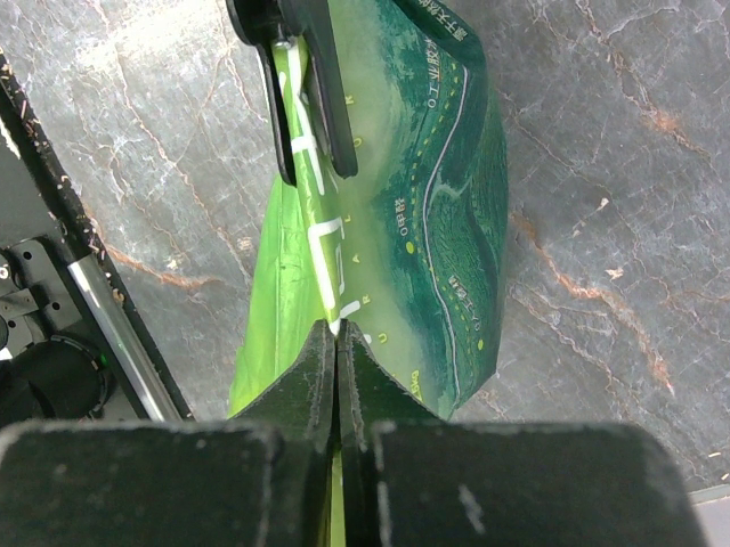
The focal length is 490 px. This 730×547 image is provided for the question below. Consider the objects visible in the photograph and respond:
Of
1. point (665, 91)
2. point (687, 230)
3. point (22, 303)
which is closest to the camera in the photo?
point (665, 91)

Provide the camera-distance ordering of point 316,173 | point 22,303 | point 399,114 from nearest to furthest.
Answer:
point 316,173 → point 399,114 → point 22,303

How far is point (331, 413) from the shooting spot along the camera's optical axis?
8.3 cm

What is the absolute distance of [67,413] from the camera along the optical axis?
12.25 inches

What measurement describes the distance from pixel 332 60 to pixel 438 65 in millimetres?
58

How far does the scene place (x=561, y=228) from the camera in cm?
32.2

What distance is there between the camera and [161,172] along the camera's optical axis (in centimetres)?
32.3

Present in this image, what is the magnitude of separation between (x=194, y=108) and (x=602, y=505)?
0.329 m

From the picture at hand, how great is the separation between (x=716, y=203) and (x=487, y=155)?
18.7 cm

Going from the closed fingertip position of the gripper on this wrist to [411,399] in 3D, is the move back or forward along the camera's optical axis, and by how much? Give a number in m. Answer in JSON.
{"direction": "back", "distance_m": 0.060}

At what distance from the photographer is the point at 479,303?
8.55 inches

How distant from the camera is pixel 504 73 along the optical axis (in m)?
0.298

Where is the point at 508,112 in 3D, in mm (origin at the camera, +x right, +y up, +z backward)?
(87, 99, -304)

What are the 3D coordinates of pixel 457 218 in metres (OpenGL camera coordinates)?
(0.039, 0.023, -0.207)

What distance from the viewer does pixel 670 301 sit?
33.2 centimetres

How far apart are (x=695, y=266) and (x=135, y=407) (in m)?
0.404

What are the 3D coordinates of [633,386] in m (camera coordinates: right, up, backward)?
(0.188, -0.080, -0.350)

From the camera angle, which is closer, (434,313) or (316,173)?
(316,173)

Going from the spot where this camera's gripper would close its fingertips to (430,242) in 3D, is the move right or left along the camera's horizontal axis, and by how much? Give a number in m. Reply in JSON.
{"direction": "right", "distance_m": 0.034}

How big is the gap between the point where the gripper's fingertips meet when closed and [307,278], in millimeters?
39

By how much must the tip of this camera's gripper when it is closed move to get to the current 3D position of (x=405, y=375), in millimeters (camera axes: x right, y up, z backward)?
(23, -18, -27)

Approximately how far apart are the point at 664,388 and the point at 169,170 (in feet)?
1.219

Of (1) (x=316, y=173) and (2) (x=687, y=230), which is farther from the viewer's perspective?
(2) (x=687, y=230)

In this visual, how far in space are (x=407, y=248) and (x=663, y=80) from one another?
222 millimetres

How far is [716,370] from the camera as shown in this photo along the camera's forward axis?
13.55 inches

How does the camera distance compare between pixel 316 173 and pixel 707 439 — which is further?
pixel 707 439

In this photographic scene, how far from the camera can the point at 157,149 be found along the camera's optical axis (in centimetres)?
31.9
